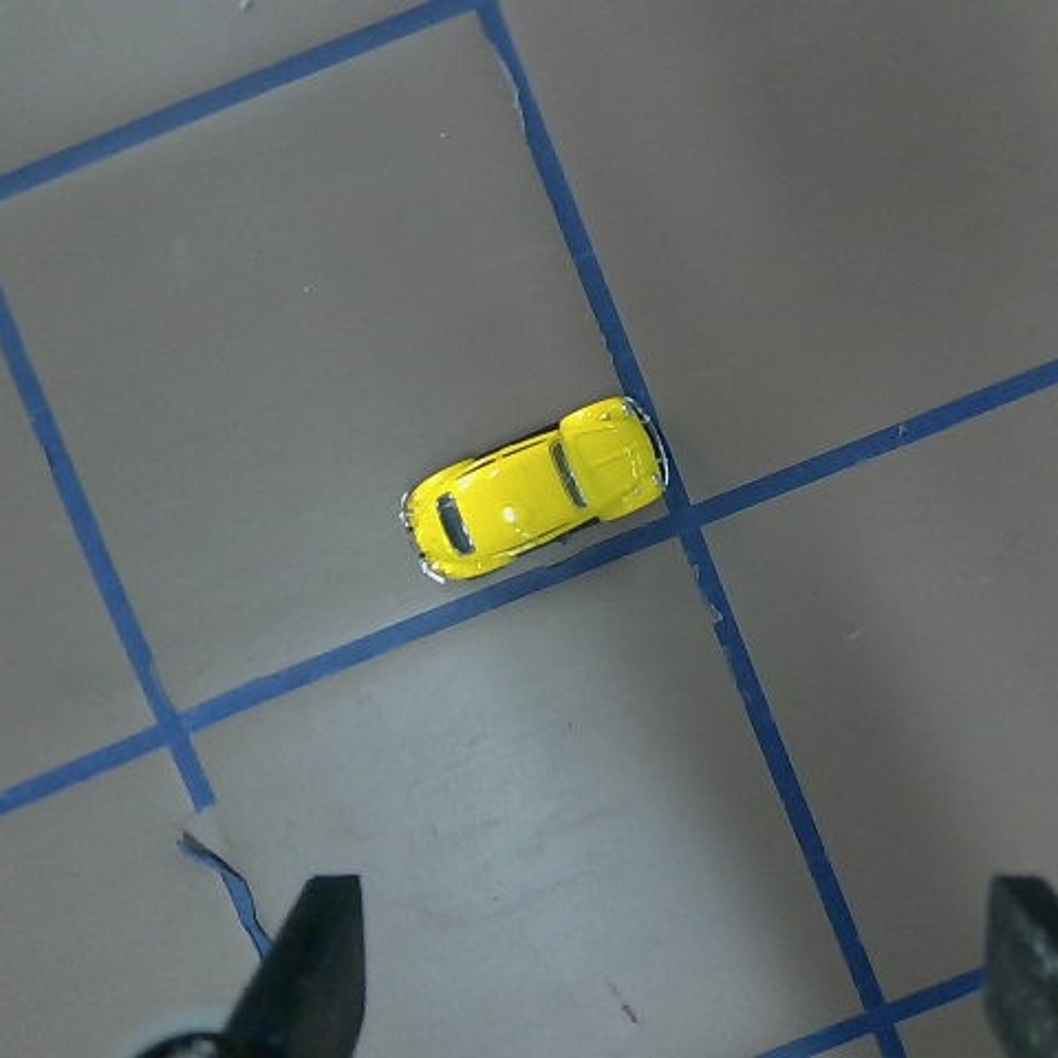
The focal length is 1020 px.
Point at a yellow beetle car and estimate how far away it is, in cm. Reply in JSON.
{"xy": [594, 468], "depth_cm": 40.9}
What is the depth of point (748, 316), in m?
0.438
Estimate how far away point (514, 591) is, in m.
0.444
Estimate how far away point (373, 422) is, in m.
0.439
